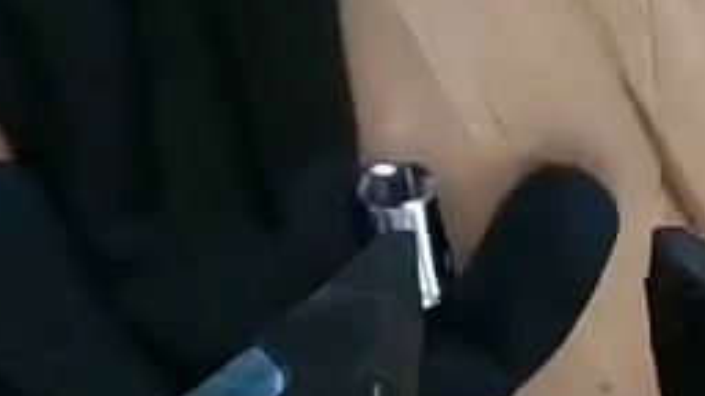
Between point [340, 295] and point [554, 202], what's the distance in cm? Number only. 9.4
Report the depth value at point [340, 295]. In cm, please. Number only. 8.7
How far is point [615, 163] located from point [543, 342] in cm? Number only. 3.9
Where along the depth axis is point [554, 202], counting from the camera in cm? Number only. 17.1
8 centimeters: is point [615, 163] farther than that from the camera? yes
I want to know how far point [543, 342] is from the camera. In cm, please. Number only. 17.9
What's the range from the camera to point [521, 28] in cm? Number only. 15.8
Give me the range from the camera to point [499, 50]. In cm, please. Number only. 16.2
